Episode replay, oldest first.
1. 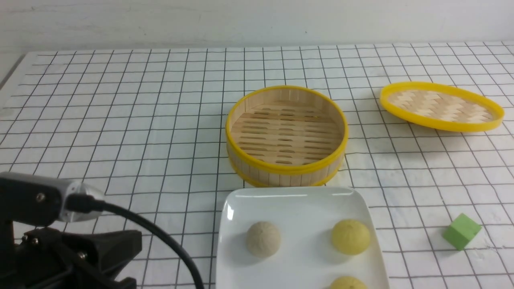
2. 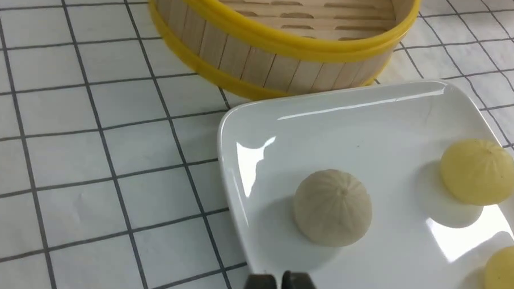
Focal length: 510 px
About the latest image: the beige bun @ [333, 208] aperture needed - 50 mm
